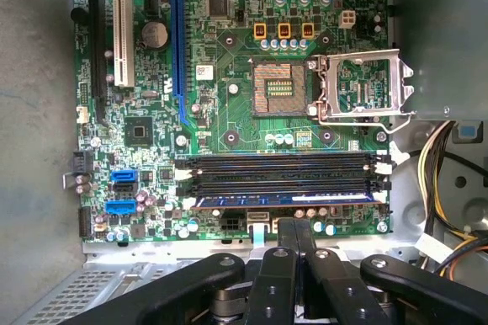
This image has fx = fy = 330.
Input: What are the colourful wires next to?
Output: The right side of the green circuit board
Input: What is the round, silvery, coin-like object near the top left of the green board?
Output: A coin cell battery
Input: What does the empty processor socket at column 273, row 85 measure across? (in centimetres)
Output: 4.1
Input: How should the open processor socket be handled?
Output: Gently, without touching its contacts
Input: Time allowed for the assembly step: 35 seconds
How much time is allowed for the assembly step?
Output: 35 seconds
